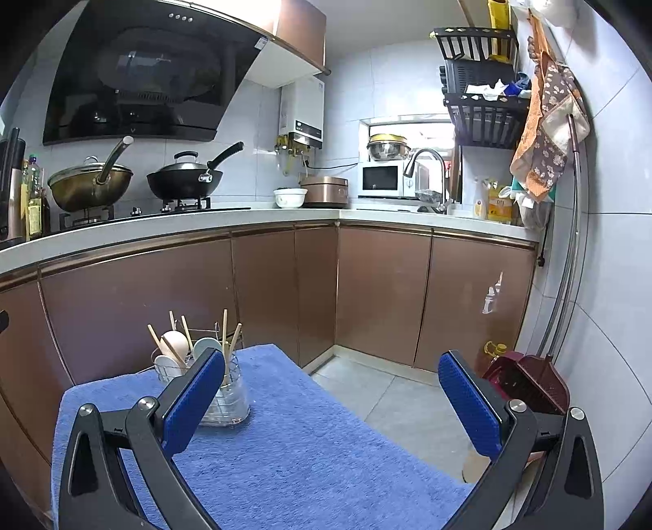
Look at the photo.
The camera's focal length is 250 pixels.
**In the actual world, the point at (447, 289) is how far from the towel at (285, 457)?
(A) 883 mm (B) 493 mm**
(A) 883 mm

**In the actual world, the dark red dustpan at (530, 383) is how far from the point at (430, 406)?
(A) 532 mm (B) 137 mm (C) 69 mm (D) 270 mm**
(A) 532 mm

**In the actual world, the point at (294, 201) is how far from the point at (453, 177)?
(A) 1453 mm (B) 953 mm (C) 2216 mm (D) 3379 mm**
(B) 953 mm

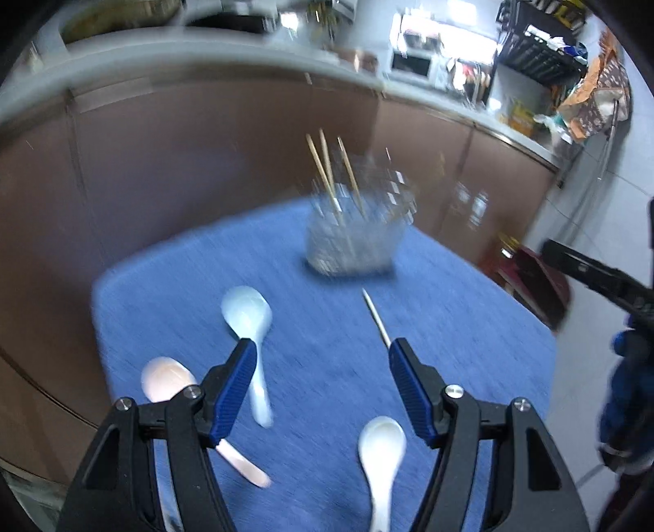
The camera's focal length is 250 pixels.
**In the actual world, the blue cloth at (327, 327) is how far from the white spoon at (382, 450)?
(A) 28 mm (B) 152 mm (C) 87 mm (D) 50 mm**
(B) 152 mm

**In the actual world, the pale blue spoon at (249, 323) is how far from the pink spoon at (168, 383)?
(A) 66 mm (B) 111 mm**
(B) 111 mm

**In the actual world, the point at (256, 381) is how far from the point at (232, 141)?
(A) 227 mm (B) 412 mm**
(B) 412 mm

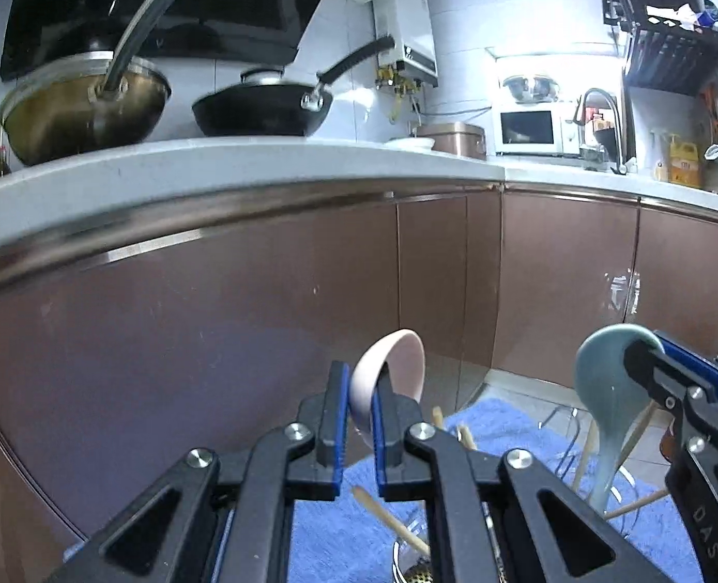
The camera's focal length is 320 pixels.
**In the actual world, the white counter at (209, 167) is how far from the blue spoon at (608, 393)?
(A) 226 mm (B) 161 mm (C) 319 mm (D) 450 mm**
(C) 319 mm

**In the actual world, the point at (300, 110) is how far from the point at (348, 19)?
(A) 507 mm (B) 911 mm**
(B) 911 mm

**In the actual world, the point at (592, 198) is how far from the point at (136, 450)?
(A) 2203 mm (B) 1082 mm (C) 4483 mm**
(B) 1082 mm

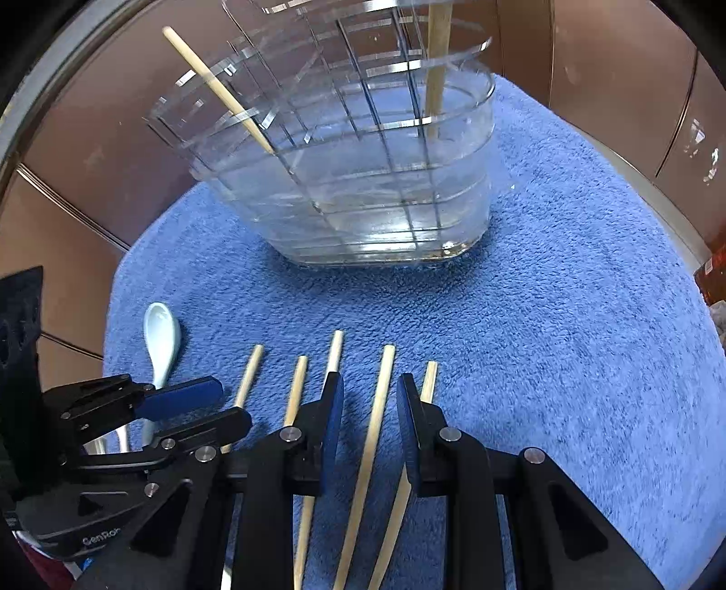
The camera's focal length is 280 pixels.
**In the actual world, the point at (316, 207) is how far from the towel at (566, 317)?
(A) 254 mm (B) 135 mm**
(B) 135 mm

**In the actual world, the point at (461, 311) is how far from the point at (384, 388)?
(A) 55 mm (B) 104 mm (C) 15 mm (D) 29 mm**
(A) 55 mm

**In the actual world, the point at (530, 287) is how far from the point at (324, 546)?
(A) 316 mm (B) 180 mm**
(B) 180 mm

